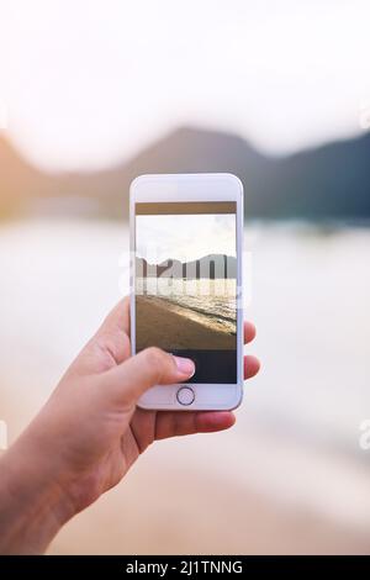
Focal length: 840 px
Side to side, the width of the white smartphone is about 64 mm.
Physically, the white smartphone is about 137 mm in length.
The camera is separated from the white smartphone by 497 mm.
